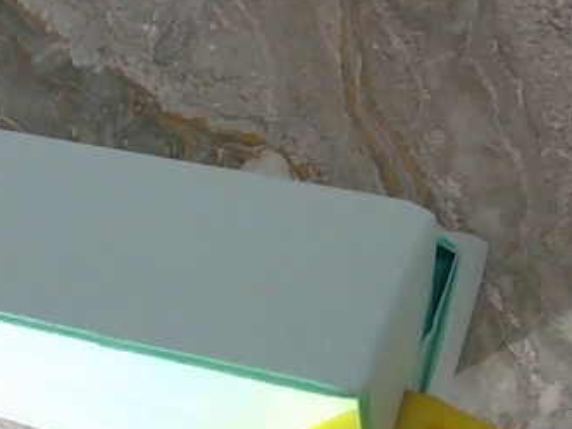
Operator: Estimate how far from the lens the surface at column 534, row 228 is. (in millimetres)
Robot: 185
Operator: I'm checking: the surface at column 469, row 107 further than 300 millimetres from the camera? Answer yes or no.
Robot: No
Operator: If I'm looking through this camera, how far away is the surface at column 367, row 309 (millimetres)?
Robot: 83
Operator: the camera and the surface at column 121, row 6 more than 93 millimetres apart? Answer yes or no.
Robot: Yes
Operator: For the surface at column 0, row 426 and the surface at column 173, row 283, how much farther from the camera is the first (millimetres)?
Robot: 148
Operator: How far are the surface at column 0, row 426 and the surface at column 469, row 107 from each other (millimetres)?
Robot: 184
Operator: Give me the range from the camera to the surface at column 247, row 242. (in millimetres)
Robot: 94
